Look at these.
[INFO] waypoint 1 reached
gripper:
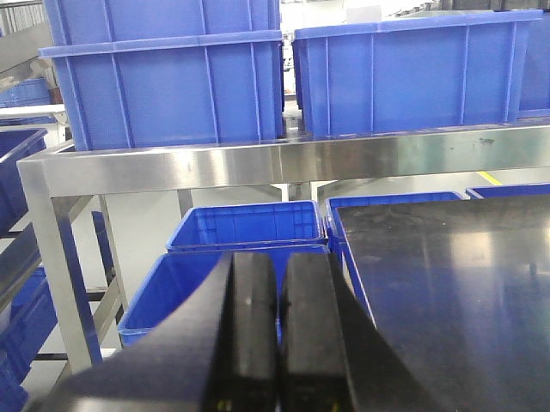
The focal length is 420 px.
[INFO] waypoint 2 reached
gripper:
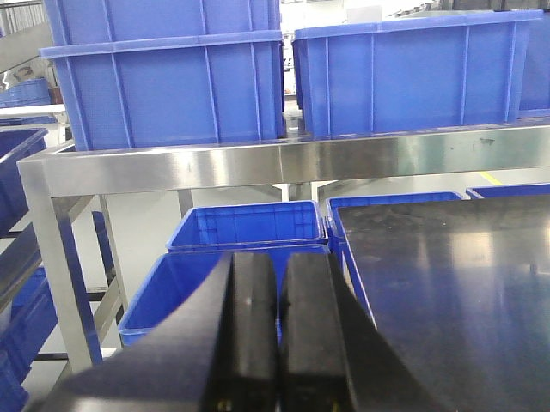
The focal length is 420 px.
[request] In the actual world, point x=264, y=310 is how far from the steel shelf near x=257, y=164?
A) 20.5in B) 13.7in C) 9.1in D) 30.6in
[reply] A
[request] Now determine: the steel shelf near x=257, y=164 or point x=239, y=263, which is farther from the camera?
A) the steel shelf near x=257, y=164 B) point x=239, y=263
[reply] A
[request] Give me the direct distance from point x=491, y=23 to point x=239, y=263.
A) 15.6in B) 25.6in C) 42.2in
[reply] B
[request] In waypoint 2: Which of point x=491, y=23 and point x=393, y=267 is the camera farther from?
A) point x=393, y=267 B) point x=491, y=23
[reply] B
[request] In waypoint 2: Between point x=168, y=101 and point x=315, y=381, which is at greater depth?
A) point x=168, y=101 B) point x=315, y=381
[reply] A
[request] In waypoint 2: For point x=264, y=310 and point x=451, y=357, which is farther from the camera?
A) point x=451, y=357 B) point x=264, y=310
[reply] A
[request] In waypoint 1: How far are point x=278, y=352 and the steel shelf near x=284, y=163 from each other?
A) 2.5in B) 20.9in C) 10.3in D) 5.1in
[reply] B
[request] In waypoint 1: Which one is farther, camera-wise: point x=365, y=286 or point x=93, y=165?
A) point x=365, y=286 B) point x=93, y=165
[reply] B
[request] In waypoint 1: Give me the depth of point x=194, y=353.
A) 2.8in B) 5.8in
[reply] A
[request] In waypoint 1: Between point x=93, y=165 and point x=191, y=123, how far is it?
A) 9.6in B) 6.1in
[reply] B
